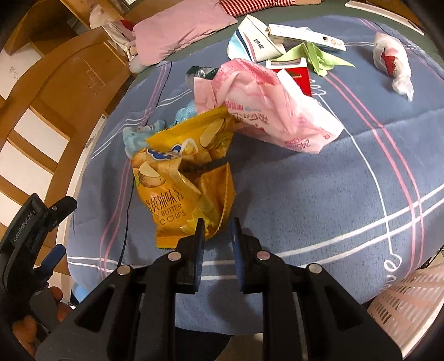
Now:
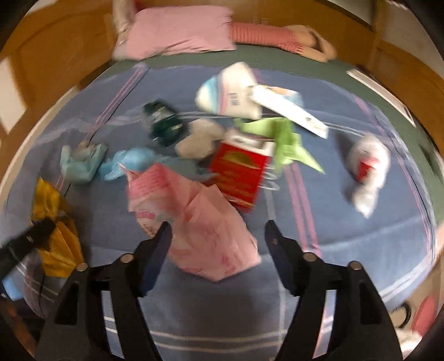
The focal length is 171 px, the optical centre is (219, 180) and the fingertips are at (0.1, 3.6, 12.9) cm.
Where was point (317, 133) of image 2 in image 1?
[338, 48]
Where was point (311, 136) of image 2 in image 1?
[336, 54]
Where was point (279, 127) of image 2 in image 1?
[305, 47]
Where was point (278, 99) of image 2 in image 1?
[294, 30]
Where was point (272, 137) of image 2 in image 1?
[303, 56]
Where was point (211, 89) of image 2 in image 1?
[237, 43]
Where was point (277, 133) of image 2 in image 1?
[306, 51]
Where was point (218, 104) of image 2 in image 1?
[248, 52]
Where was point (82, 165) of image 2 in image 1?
[147, 134]
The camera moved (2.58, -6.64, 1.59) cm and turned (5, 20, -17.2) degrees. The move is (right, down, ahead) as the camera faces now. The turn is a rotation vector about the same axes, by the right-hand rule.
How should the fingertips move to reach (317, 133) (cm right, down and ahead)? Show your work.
In image 1: (338, 48)
Lens distortion: too large to triangulate
Estimated depth ≈ 22.2 cm
Right of the camera ≈ 14.7 cm
Down from the camera ≈ -7.0 cm
Offset = (right, down, depth) - fingertips = (14.7, -7.0, 22.2) - (0.1, 3.6, 12.9) = (14.6, -10.6, 9.3) cm
Between the fingers? no
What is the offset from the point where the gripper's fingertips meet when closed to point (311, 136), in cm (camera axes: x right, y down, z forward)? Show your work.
In image 1: (336, 54)
Lens distortion: too large to triangulate
Estimated depth ≈ 24.5 cm
Right of the camera ≈ 15.1 cm
Down from the camera ≈ -7.2 cm
Offset = (right, down, depth) - fingertips = (15.1, -7.2, 24.5) - (0.1, 3.6, 12.9) = (15.0, -10.8, 11.6) cm
Between the fingers? no
